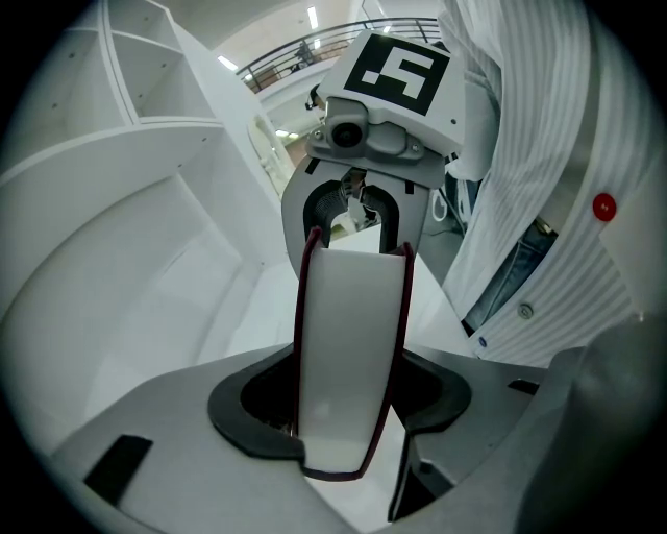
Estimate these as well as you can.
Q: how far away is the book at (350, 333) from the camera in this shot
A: 6.2 cm
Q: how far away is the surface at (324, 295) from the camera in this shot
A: 6.4 cm
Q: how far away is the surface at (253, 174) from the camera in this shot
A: 42.7 cm
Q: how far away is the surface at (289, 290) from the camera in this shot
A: 51.1 cm
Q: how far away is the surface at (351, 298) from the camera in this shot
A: 6.3 cm
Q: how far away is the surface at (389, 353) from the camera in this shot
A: 6.2 cm
